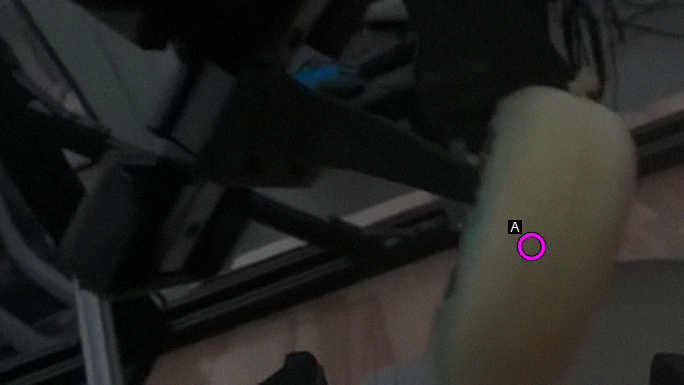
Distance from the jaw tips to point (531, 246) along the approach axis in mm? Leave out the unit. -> 17
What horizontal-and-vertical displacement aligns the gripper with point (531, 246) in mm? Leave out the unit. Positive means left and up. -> -8, +18
